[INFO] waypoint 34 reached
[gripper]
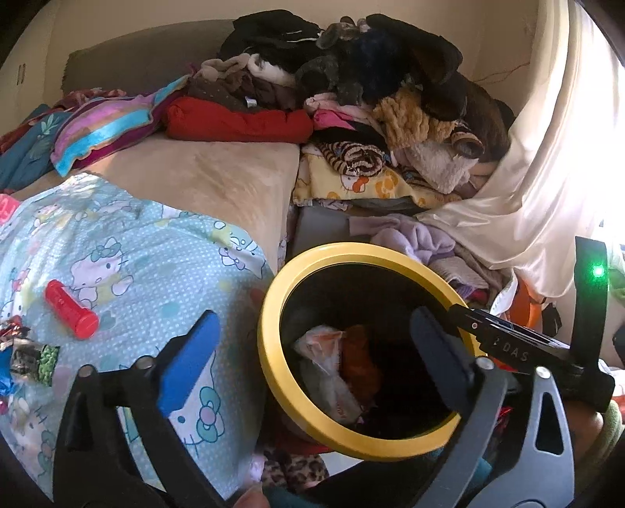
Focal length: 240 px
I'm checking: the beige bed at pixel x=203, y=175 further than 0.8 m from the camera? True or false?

false

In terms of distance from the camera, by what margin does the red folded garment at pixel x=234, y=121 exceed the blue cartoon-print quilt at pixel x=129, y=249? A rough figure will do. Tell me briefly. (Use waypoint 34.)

Looks like 0.41 m.

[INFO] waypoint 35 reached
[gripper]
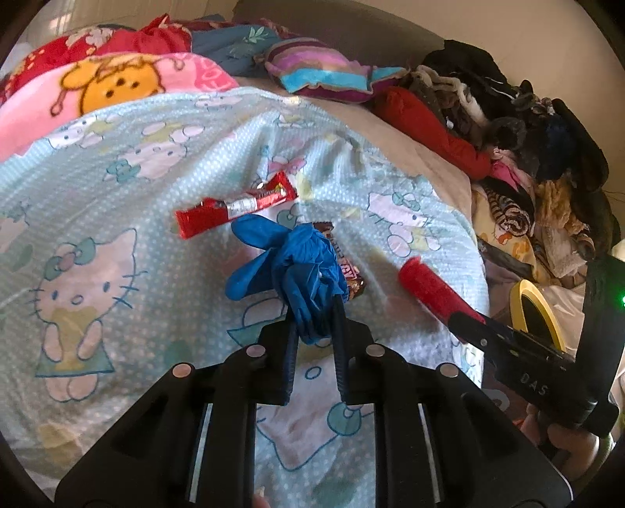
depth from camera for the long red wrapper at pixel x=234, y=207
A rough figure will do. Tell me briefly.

Maybe 0.17 m.

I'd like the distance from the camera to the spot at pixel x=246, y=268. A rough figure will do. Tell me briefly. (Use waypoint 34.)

0.32 m.

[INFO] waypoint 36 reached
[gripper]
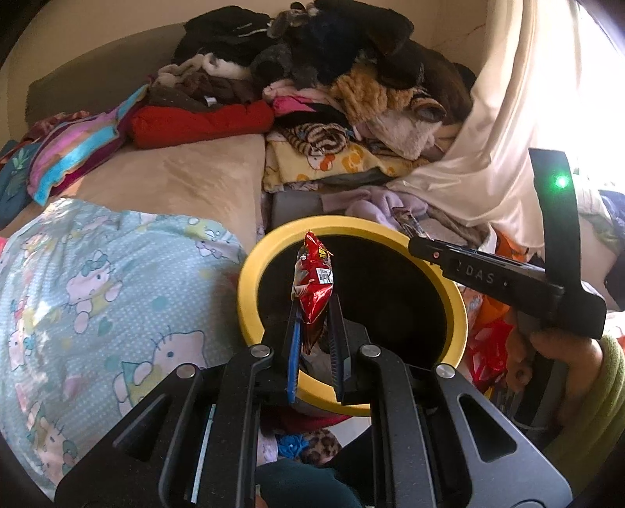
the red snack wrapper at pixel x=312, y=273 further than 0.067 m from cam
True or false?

true

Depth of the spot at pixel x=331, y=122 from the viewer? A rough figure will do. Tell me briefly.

Its depth is about 0.76 m.

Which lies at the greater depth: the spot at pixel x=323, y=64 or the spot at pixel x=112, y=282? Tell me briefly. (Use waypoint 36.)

The spot at pixel x=323, y=64 is more distant.

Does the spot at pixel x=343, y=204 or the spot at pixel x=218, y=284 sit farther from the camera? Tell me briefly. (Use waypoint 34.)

The spot at pixel x=343, y=204 is further.

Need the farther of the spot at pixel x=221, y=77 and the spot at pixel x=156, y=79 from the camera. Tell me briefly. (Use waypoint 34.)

The spot at pixel x=156, y=79 is the more distant one.

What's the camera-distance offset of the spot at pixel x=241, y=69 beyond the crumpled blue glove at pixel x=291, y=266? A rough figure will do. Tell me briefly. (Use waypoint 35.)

I'd say 0.46 m.

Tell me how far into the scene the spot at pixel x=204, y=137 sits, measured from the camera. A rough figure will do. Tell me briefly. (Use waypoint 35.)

Approximately 0.25 m.

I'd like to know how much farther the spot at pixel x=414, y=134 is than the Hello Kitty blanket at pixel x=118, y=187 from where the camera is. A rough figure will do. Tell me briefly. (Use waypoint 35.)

I'd say 0.53 m.

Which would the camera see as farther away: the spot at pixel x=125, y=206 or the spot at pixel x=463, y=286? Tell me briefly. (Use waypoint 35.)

That's the spot at pixel x=463, y=286.

